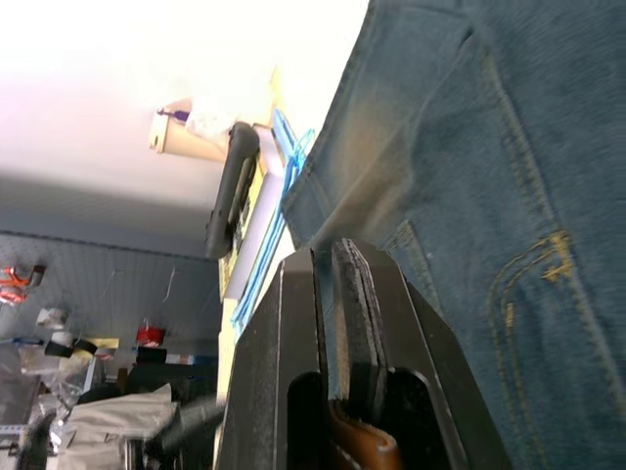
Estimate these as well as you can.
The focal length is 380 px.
Guess how far the surface at <550, 203> is from the lens. Roughly is fine. ~154 mm
Guess how far the surface at <417, 248> is from the lens. Roughly is fine. ~233 mm
Guess how far the surface at <265, 216> is from the lens. Roughly is fine. ~550 mm
Guess how far the surface at <606, 126> is from the lens. Roughly is fine. ~137 mm
Guess how far the surface at <389, 322> is from the lens. Roughly is fine. ~65 mm
Guess how far the surface at <582, 264> is from the lens. Roughly is fine. ~137 mm
